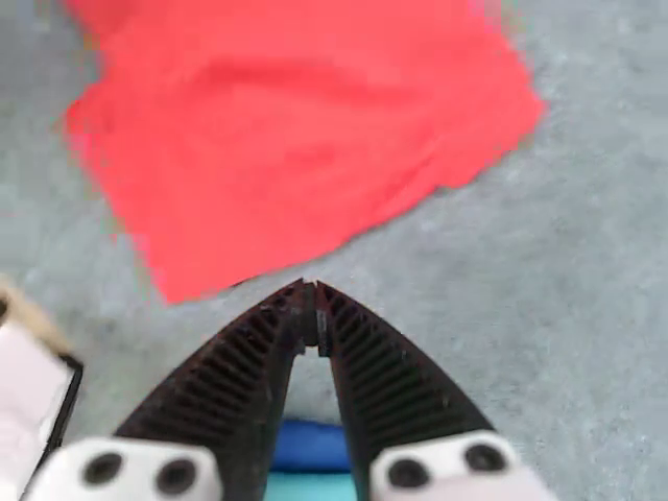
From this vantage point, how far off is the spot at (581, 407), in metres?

About 0.349 metres.

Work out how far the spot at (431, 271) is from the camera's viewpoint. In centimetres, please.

About 28.5 centimetres.

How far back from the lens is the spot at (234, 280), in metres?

About 0.266 metres.

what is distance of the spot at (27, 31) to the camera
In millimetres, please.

About 208 millimetres.

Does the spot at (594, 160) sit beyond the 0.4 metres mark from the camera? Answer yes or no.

No.

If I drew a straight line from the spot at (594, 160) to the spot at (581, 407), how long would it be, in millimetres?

About 186 millimetres.

